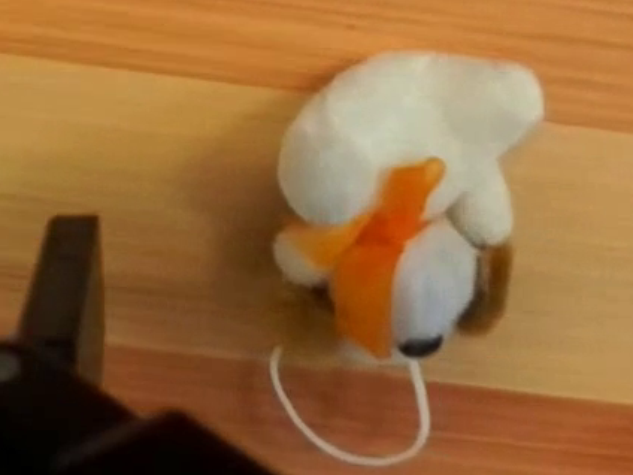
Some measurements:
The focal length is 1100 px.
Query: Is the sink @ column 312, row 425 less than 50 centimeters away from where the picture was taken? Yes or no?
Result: Not visible
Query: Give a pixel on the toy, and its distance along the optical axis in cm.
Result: column 411, row 135, 21.4 centimeters
